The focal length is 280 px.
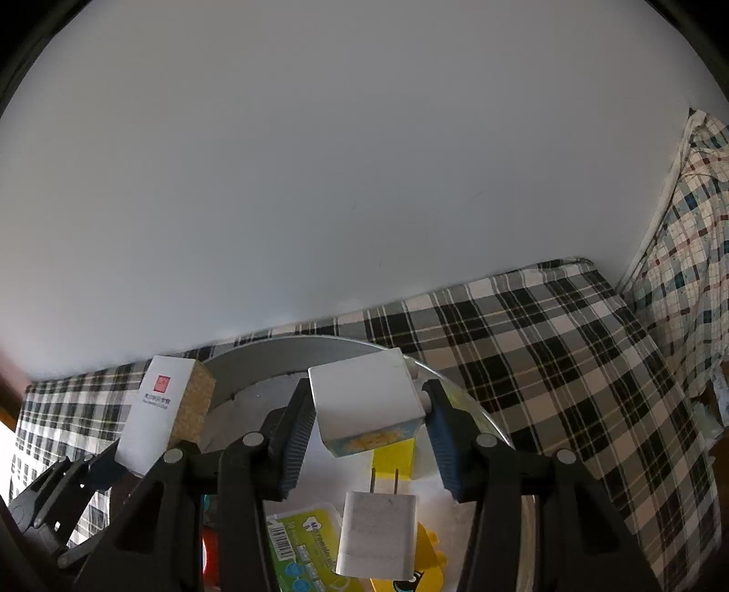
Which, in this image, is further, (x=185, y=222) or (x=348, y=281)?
(x=348, y=281)

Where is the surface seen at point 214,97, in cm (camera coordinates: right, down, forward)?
(-9.7, -13.7, 11.8)

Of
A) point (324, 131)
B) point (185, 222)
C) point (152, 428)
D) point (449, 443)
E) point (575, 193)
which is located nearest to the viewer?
point (449, 443)

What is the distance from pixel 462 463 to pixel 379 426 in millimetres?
32

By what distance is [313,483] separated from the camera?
0.164 metres

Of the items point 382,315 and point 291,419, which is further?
point 382,315

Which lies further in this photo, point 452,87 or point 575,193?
point 575,193

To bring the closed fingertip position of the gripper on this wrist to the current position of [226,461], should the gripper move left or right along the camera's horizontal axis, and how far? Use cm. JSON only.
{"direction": "left", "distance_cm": 3.9}

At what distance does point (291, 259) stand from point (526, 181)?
219mm

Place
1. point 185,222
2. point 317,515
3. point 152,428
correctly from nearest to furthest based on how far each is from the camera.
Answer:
point 152,428
point 317,515
point 185,222

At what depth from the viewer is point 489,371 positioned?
21.2 centimetres

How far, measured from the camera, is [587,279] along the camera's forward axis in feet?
0.863

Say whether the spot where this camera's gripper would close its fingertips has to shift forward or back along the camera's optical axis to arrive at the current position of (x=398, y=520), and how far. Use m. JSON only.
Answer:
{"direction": "back", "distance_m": 0.026}

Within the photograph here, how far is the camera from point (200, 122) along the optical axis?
0.417 feet

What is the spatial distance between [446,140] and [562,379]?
212 mm

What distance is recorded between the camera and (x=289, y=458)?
7.3 cm

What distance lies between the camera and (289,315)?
266 mm

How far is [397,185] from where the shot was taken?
192 millimetres

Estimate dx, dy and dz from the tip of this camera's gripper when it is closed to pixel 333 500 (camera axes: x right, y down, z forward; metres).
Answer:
(-0.023, 0.087, 0.026)

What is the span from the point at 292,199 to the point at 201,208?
72mm

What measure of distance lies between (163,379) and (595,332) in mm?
358

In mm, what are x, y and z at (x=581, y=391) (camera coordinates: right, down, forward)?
(181, 66, 180)

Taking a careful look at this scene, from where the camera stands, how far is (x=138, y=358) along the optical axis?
0.266 m

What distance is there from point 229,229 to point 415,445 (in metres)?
0.207

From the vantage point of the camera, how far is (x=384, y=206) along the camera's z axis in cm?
20.3

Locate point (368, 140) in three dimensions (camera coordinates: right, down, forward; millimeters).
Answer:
(1, -117, 164)

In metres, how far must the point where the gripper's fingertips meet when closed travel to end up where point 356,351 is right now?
0.049
